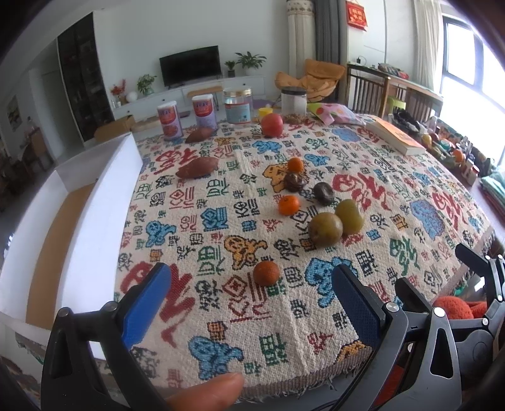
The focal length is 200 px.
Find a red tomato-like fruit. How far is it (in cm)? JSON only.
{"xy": [272, 125], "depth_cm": 47.7}
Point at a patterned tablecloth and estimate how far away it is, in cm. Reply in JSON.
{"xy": [221, 316], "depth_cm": 20.4}
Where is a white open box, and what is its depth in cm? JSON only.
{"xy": [94, 202], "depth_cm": 22.3}
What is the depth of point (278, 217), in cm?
30.9
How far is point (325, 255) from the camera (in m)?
0.252
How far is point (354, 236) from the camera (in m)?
0.269
